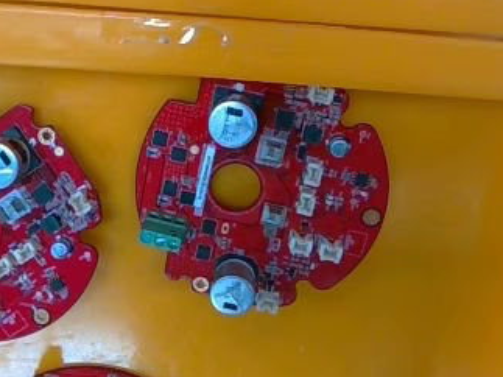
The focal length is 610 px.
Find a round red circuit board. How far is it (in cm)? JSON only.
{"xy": [321, 197], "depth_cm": 21.9}
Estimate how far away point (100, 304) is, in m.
0.248
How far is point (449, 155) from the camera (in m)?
0.229
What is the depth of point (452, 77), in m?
0.154
